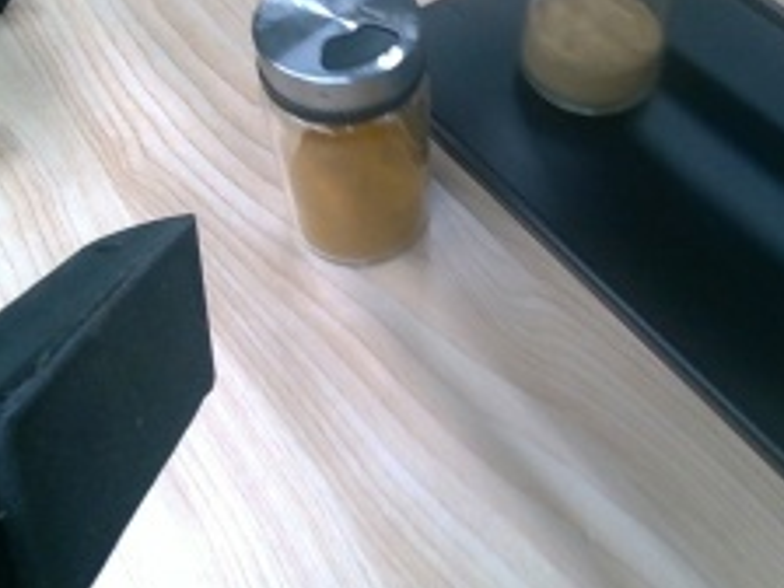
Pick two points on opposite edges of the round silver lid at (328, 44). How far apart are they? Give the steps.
Physical size: about 5.1 cm
Endpoints: (261, 49), (415, 38)
Apparent size = sqrt((415 - 261)^2 + (49 - 38)^2) = 154 px
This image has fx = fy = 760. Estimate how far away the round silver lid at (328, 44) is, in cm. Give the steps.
Depth = focal length * physical size / apparent size = 760 * 5.1 / 154 = 25.2 cm
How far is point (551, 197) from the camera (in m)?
0.333
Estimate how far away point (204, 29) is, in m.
0.386
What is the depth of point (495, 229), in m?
0.323
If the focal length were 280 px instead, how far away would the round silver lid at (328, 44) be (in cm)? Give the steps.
Depth = focal length * physical size / apparent size = 280 * 5.1 / 154 = 9.3 cm
